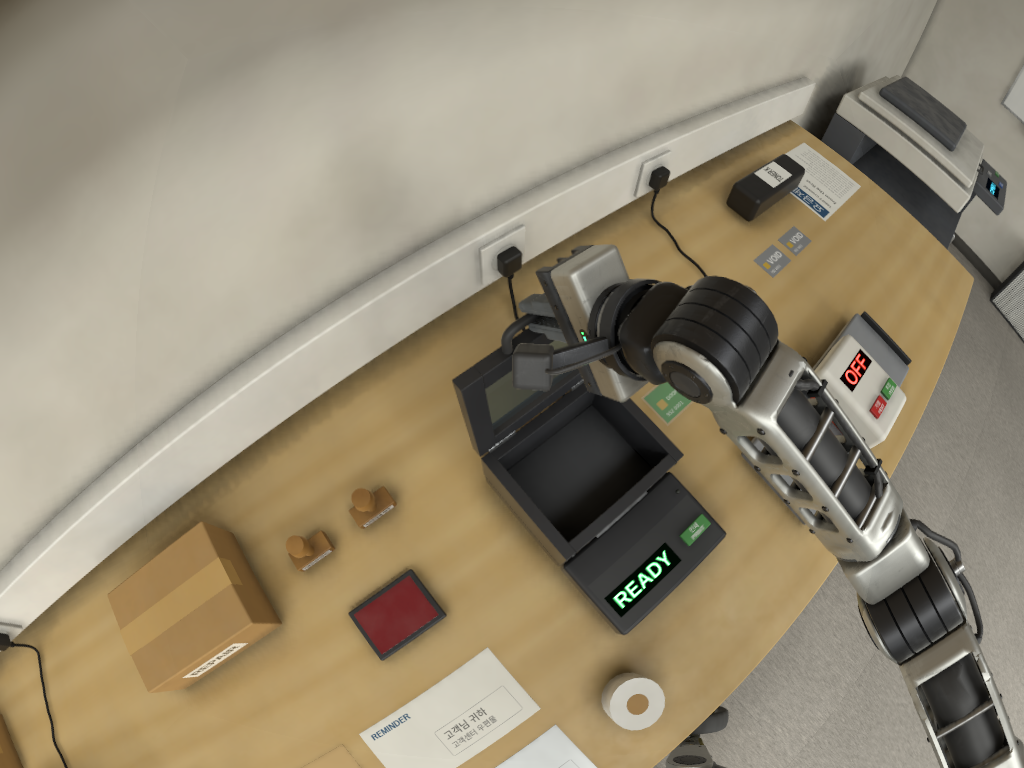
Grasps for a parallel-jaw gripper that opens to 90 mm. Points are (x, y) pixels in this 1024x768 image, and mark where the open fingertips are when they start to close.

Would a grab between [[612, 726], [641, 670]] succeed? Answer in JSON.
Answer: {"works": true}

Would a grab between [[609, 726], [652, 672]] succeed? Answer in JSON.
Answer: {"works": true}

